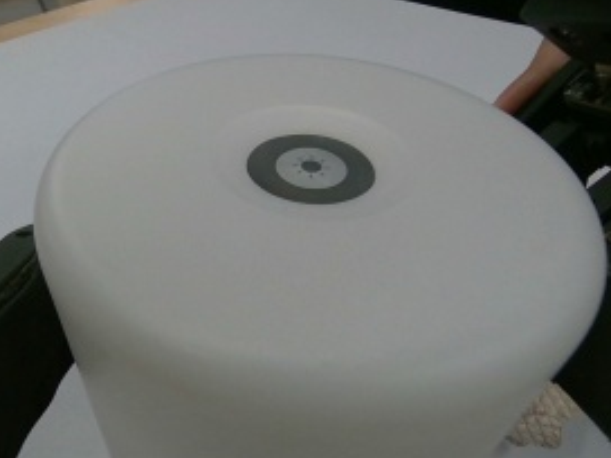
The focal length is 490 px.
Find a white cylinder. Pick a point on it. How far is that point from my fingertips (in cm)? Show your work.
Where the fingertips would meet: at (284, 266), depth ≈ 11.4 cm
White cylinder: at (326, 324), depth ≈ 4.9 cm
Forward = object depth - fingertip depth = 4.9 - 11.4 = -6.5 cm
Right of the fingertips ≈ -0.1 cm
Down from the fingertips ≈ 0.2 cm
Straight-line distance = sqrt(forward^2 + right^2 + down^2) = sqrt((-6.5)^2 + (-0.1)^2 + 0.2^2) = 6.5 cm
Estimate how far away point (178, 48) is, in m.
0.40
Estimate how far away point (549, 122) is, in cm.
16.1
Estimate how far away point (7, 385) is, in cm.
7.2
